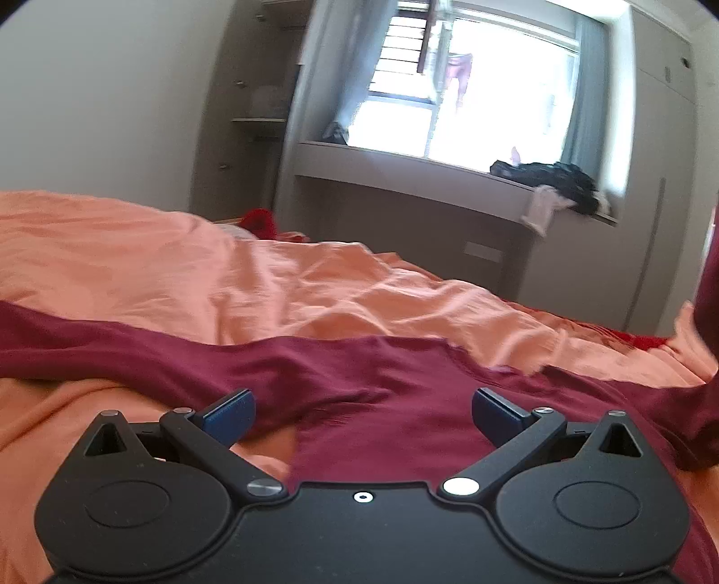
Looking through the camera, pixel (366, 216) is about 2.3 meters away.
The actual distance between pixel (460, 249) and pixel (296, 103) is close to 1.4 meters.
For pixel (418, 257) versus pixel (296, 103), the deeper object is pixel (418, 257).
The z-distance from the camera to pixel (228, 332) is 0.4 meters.
The actual distance between pixel (375, 416) and pixel (418, 257) is close to 2.1 meters.
Looking through the camera, pixel (375, 416) is about 0.3 meters away.
The z-distance from the camera to pixel (460, 249) is 2.2 meters.
The depth at pixel (563, 62) is 1.8 meters.
